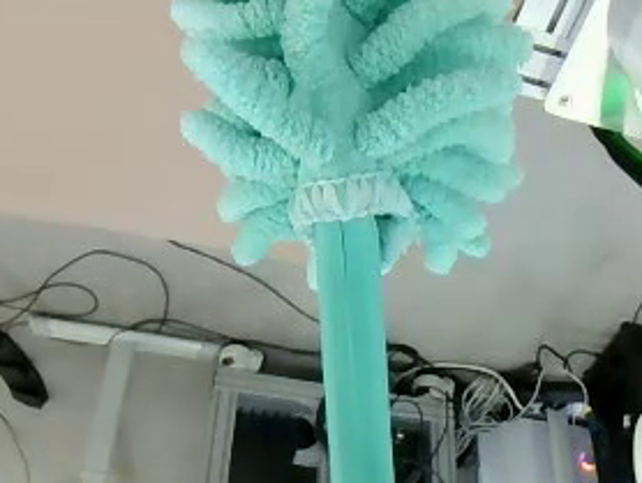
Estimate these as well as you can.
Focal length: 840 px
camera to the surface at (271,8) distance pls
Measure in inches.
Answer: 4.8 inches
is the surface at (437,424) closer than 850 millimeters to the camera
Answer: no
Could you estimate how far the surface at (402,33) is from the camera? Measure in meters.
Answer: 0.120 meters
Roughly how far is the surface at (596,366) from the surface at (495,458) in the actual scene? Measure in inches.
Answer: 13.9 inches
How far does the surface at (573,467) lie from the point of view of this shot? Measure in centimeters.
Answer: 202.3 centimeters
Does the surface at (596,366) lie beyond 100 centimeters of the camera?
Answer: yes
